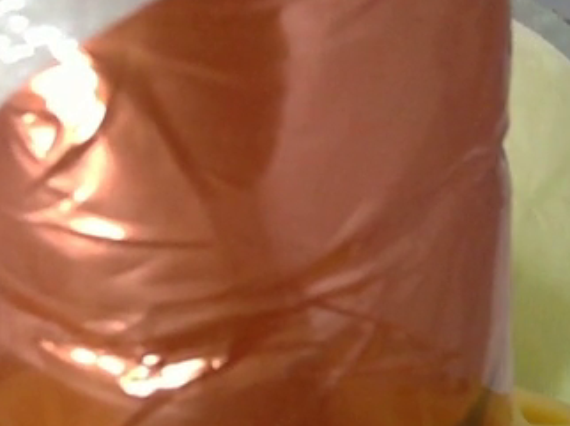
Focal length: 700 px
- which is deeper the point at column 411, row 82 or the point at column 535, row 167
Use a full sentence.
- Looking at the point at column 411, row 82 and the point at column 535, row 167, the one further back is the point at column 535, row 167.
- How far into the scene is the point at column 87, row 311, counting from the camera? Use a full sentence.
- The point at column 87, row 311 sits 2.3 inches from the camera.
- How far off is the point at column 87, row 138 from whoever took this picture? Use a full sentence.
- The depth of the point at column 87, row 138 is 2.2 inches.
